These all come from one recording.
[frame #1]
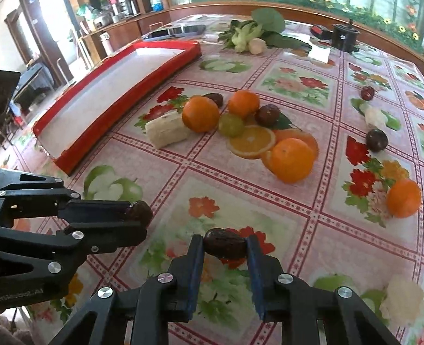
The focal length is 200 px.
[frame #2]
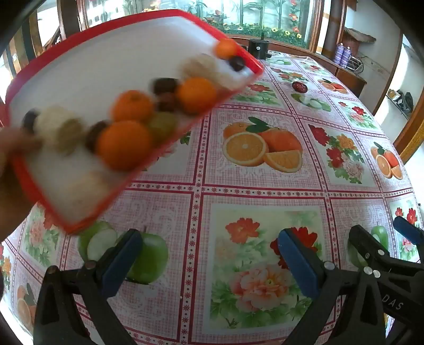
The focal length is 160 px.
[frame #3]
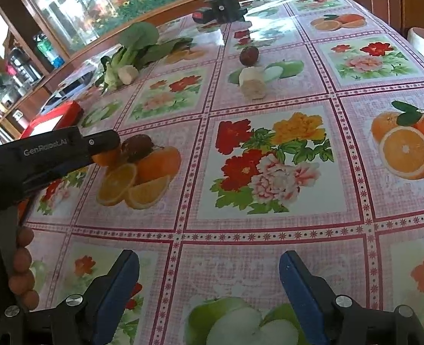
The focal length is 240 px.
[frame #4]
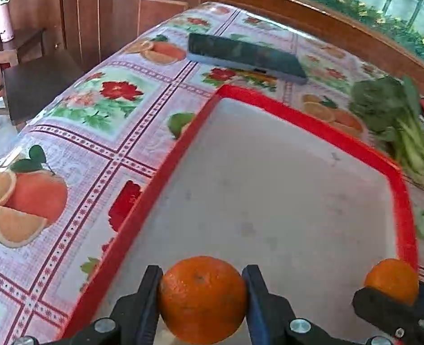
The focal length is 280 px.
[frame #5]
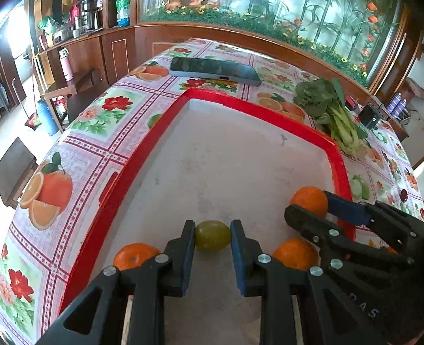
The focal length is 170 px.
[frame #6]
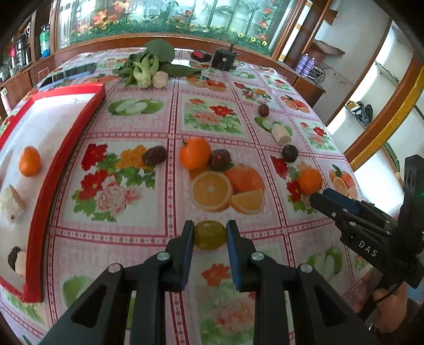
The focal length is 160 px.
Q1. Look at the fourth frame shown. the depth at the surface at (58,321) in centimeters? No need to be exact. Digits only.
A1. 12

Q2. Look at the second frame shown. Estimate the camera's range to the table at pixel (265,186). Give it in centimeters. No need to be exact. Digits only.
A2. 13

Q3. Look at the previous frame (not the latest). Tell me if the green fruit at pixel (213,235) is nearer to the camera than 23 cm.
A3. Yep

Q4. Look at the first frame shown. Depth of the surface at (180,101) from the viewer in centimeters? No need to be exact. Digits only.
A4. 24

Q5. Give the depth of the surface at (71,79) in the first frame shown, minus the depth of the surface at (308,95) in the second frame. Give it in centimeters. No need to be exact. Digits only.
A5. 235

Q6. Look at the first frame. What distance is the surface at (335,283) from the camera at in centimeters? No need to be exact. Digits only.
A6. 11

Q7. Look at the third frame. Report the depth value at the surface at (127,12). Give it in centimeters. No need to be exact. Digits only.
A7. 106

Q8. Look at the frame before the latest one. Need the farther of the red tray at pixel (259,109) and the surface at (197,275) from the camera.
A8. red tray at pixel (259,109)

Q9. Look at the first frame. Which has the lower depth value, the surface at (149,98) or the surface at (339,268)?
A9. surface at (339,268)

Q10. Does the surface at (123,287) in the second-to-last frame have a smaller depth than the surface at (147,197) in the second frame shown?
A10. Yep

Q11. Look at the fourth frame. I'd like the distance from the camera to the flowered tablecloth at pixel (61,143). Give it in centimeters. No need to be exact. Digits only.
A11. 20

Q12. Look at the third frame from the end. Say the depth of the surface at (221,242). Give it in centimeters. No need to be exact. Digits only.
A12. 18

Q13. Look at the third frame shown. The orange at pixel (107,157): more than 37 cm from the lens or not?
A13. Nope

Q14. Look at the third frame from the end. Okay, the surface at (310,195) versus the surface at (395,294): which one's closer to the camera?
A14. surface at (395,294)

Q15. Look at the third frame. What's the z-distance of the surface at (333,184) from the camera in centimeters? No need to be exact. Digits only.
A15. 13

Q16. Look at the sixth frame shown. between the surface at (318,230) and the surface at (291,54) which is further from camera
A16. surface at (291,54)

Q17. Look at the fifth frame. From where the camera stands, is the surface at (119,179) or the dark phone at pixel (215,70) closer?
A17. surface at (119,179)

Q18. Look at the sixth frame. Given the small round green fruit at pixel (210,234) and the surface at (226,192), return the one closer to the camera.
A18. small round green fruit at pixel (210,234)

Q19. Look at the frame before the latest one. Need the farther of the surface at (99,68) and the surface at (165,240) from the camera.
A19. surface at (99,68)

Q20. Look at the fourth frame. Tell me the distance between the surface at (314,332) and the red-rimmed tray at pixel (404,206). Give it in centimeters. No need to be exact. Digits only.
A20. 20

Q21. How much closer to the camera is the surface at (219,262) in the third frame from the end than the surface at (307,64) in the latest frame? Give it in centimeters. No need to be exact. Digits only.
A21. 81

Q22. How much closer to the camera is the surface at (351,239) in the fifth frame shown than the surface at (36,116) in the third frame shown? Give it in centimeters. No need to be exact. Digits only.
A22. 39

